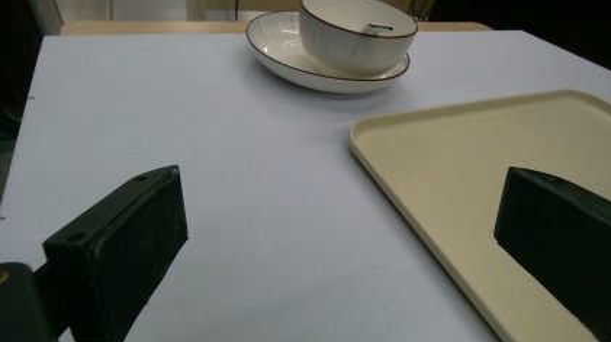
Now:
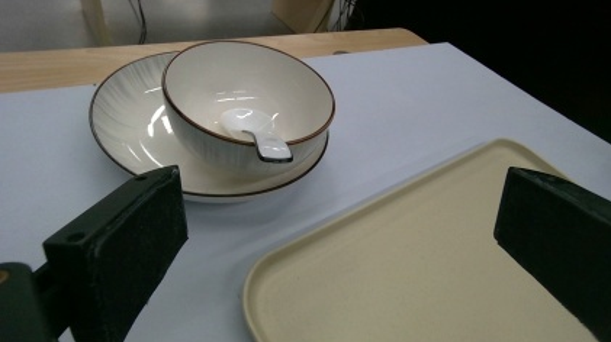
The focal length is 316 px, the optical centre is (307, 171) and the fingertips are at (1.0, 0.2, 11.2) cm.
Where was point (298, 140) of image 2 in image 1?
[391, 36]
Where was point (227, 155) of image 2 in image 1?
[342, 45]
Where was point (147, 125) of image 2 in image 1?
[281, 45]
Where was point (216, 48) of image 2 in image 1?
out of view
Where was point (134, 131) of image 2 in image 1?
[274, 45]
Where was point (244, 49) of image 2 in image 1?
out of view
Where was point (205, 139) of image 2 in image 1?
[329, 33]
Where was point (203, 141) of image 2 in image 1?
[328, 35]
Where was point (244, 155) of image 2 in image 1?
[355, 43]
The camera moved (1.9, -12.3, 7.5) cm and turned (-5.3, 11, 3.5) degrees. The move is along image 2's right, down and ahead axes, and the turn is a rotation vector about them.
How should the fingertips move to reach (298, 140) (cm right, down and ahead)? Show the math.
In image 1: (391, 36)
Lens distortion: small
With the camera's turn undone = (391, 36) rotated by (5.3, -11, -3.5) degrees = (321, 1)
Parallax in y = 1 - 140 = -139 px
Pixels from centre = 1 - 171 = -170 px
Depth = (focal length × move down - pixels from centre × move ahead) / parallax = (316 × (-12.3) - (-170) × 7.5) / (-139) = (-3886.8 - (-1275)) / (-139) = -2611.8 / (-139) = 18.8 cm
Right of the camera = (x - centre x) × depth / focal length = (298 - 307) × 18.8 / 316 = -0.5 cm
Down from the camera = (y - centre y) × depth / focal length = (140 - 171) × 18.8 / 316 = -1.8 cm
From the fingertips = (right, down, depth) - fingertips = (-0.5, -1.8, 18.8) - (1.0, 0.2, 11.2) = (-1.5, -2.0, 7.6) cm
Between the fingers? no
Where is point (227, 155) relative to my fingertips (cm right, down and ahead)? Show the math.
In image 1: (342, 45)
Lens distortion: small
With the camera's turn undone = (342, 45) rotated by (5.3, -11, -3.5) degrees = (272, 10)
Parallax in y = 10 - 155 = -145 px
Pixels from centre = 10 - 171 = -161 px
Depth = (focal length × move down - pixels from centre × move ahead) / parallax = (316 × (-12.3) - (-161) × 7.5) / (-145) = (-3886.8 - (-1207.5)) / (-145) = -2679.3 / (-145) = 18.5 cm
Right of the camera = (x - centre x) × depth / focal length = (227 - 307) × 18.5 / 316 = -4.7 cm
Down from the camera = (y - centre y) × depth / focal length = (155 - 171) × 18.5 / 316 = -0.9 cm
From the fingertips = (right, down, depth) - fingertips = (-4.7, -0.9, 18.5) - (1.0, 0.2, 11.2) = (-5.7, -1.1, 7.3) cm
Between the fingers? no
